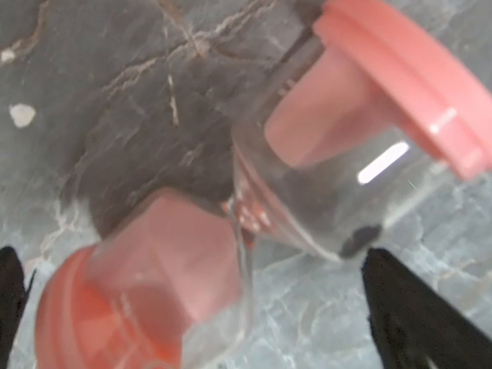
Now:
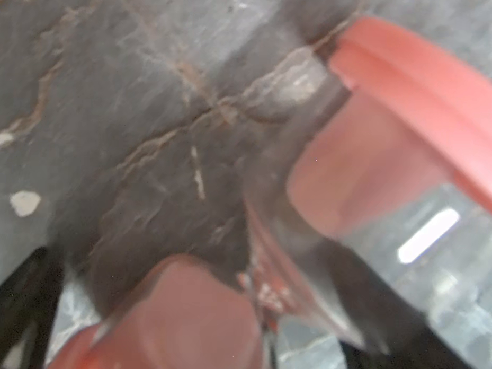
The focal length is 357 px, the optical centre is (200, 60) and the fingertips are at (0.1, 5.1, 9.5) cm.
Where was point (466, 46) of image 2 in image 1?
out of view
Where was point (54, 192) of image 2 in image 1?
[48, 107]
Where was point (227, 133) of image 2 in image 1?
[200, 65]
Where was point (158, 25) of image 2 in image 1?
out of view
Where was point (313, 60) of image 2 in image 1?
[279, 4]
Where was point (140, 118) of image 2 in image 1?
[125, 46]
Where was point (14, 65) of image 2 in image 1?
out of view
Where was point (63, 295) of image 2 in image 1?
[51, 201]
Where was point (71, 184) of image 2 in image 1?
[62, 101]
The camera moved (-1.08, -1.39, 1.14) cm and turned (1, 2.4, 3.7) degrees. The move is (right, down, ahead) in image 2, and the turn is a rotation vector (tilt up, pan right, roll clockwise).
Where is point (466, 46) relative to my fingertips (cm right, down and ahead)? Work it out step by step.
Match in image 1: out of view, so can't triangulate
Depth ~ 8.6 cm
Right of the camera = (x - centre x) * depth / focal length = (466 - 200) * 8.6 / 357 = 6.4 cm
Down from the camera = (y - centre y) * depth / focal length = (46 - 60) * 8.6 / 357 = -0.3 cm
From the fingertips = (right, down, depth) - fingertips = (6.4, -0.3, 8.6) - (0.1, 5.1, 9.5) = (6.3, -5.4, -0.9) cm
Is that point where the fingertips would close? no
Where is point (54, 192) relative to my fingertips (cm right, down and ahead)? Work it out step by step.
Match in image 1: (48, 107)
Lens distortion: small
Corrected for the turn = (48, 107) rotated by (-1, -2.4, -3.7) degrees = (33, 125)
Disparity in y = 125 - 192 = -67 px
Pixels from centre = 125 - 60 = 65 px
Depth = (focal length * move down - pixels from centre * move ahead) / disparity = (357 * (-1.39) - 65 * 1.14) / (-67) = (-496.23 - 74.1) / (-67) = -570.33 / (-67) = 8.5 cm
Right of the camera ~ -3.5 cm
Down from the camera ~ 2.9 cm
From the fingertips = (right, down, depth) - fingertips = (-3.5, 2.9, 8.5) - (0.1, 5.1, 9.5) = (-3.6, -2.2, -1.0) cm
Is that point where the fingertips would close? no
